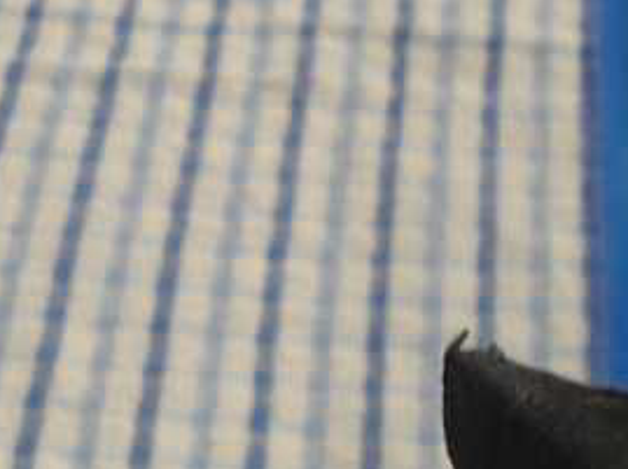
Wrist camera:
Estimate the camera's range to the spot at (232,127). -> Roughly 40.3 cm.
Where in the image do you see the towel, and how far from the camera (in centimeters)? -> (169,122), 40.2 cm
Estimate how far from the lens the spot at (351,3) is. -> Somewhere near 43.8 cm.
